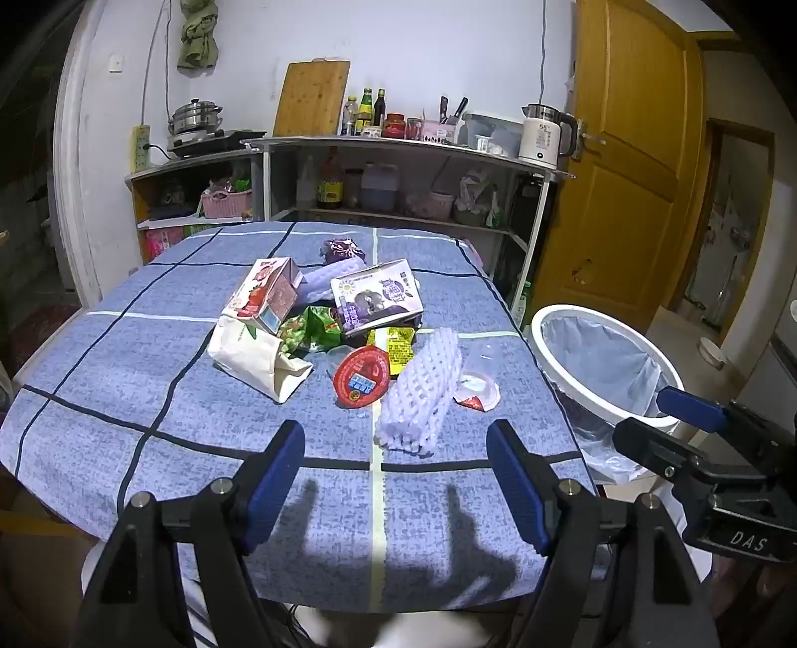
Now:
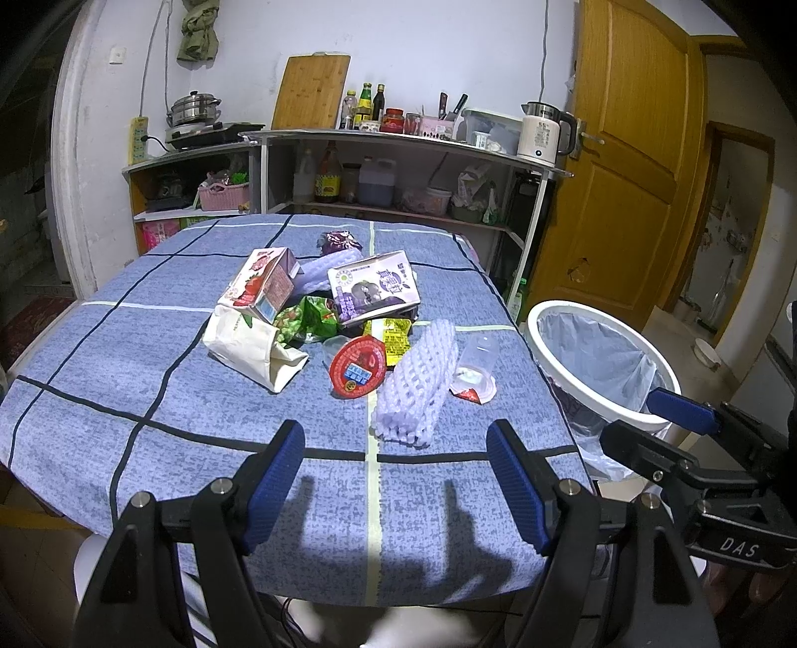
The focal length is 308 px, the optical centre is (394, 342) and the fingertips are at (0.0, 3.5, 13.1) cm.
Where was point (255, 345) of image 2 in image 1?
[260, 355]
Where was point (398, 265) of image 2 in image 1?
[400, 274]
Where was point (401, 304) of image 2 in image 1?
[404, 312]
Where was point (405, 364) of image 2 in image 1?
[409, 373]
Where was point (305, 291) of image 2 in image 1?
[308, 300]
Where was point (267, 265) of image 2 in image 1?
[270, 276]
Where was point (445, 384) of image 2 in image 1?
[448, 392]
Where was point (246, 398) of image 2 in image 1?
[251, 408]
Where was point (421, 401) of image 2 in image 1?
[425, 410]
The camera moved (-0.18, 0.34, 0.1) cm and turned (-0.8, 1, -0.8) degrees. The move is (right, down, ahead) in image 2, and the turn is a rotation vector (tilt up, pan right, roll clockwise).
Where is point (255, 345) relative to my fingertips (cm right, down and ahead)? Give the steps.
Same point in image 1: (260, 355)
Lens distortion: small
Corrected for the turn = (260, 355) rotated by (0.8, -1, 0.8) degrees = (253, 349)
Parallax in y = 349 - 345 = 4 px, too small to triangulate
Depth by eye ≈ 20.2 cm
Right of the camera ≈ -9.8 cm
Down from the camera ≈ 0.2 cm
From the fingertips = (right, down, depth) - fingertips = (-9.8, 0.2, 20.2) - (0.0, 3.5, 13.1) = (-9.8, -3.3, 7.1) cm
Between the fingers? no
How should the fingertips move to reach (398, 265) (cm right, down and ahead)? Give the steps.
Same point in image 1: (400, 274)
Lens distortion: small
Corrected for the turn = (400, 274) rotated by (0.8, -1, 0.8) degrees = (396, 270)
Parallax in y = 270 - 265 = 5 px, too small to triangulate
Depth by eye ≈ 26.1 cm
Right of the camera ≈ 0.3 cm
Down from the camera ≈ -6.7 cm
From the fingertips = (right, down, depth) - fingertips = (0.3, -6.7, 26.1) - (0.0, 3.5, 13.1) = (0.3, -10.2, 13.0) cm
Between the fingers? no
